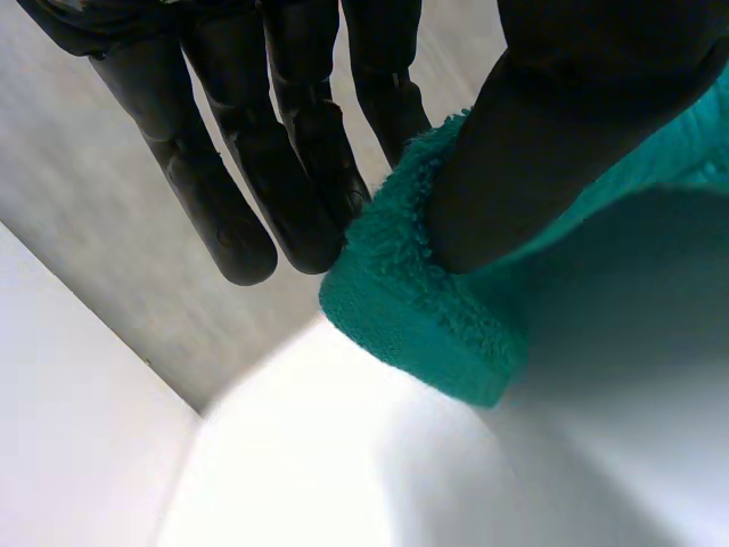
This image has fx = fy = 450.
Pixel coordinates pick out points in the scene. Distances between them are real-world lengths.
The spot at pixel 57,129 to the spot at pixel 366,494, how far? 54.5 centimetres
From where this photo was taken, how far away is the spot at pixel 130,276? 58.2 centimetres
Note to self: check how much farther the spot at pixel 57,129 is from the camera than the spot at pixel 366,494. 25.1 centimetres
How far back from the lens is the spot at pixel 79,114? 53.0 centimetres
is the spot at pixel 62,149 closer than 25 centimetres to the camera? no
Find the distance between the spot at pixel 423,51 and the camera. 57.9 centimetres
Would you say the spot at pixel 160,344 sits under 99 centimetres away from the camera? yes
